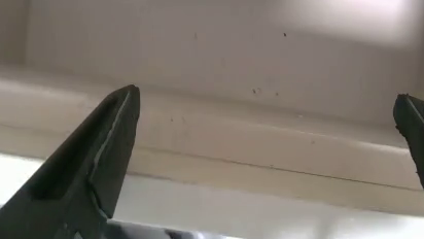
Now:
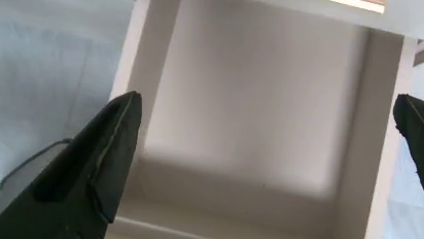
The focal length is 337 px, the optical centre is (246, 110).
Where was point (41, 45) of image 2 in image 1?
out of view
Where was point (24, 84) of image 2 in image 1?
out of view
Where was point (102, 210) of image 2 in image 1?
on the gripper
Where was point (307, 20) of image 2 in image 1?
out of view
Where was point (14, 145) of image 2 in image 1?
out of view
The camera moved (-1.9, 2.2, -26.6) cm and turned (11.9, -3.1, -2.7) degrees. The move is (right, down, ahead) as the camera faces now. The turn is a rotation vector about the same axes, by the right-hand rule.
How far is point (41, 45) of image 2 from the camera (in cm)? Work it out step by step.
Same point in image 1: out of view, so can't triangulate
Estimated depth ≈ 87.8 cm
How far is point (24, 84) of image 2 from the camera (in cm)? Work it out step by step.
Same point in image 1: out of view, so can't triangulate
Estimated depth ≈ 87.3 cm
